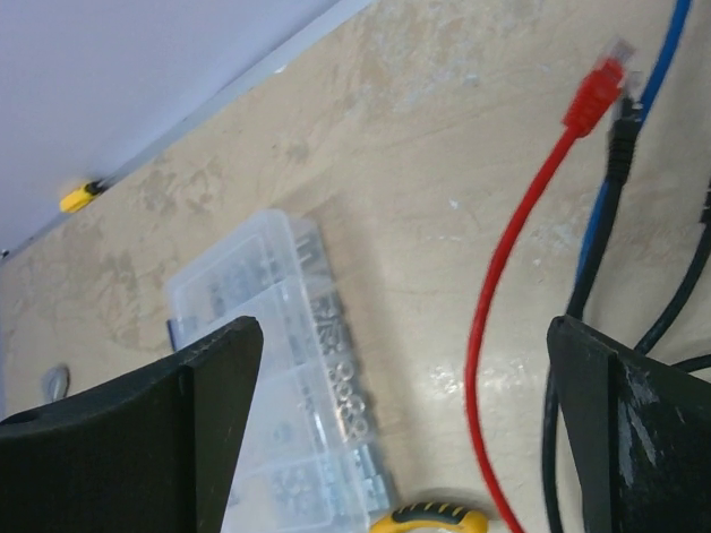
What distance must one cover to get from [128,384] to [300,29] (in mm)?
339

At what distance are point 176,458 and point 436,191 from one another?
0.214 metres

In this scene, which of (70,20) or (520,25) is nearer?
(520,25)

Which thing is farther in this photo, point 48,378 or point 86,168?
point 48,378

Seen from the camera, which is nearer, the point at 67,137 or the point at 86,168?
the point at 67,137

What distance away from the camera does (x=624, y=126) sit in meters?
0.175

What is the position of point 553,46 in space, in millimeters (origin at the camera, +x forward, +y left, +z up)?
(233, -97, 108)

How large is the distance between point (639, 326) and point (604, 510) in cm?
12.7

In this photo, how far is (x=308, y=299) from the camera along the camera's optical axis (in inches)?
11.83

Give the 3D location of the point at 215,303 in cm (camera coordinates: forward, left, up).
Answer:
(35.0, 9.5, -2.6)

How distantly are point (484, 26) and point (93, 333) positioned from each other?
1.739 feet

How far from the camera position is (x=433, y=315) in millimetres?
278

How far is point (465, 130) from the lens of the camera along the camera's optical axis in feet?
0.871

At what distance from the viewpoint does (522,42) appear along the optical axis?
24.4 centimetres

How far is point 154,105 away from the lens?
1.530 ft

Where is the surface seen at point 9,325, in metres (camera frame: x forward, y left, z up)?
(0.783, 0.510, -0.088)

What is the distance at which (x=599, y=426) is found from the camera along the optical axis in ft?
0.344

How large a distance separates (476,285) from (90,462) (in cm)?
21.4

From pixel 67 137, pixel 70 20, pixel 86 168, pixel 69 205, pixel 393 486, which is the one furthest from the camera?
pixel 69 205

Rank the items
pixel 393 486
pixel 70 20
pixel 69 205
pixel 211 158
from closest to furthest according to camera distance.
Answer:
pixel 393 486
pixel 70 20
pixel 211 158
pixel 69 205

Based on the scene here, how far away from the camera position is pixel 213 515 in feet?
0.376

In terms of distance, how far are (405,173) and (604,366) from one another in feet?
0.680

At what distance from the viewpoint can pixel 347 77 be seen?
326mm
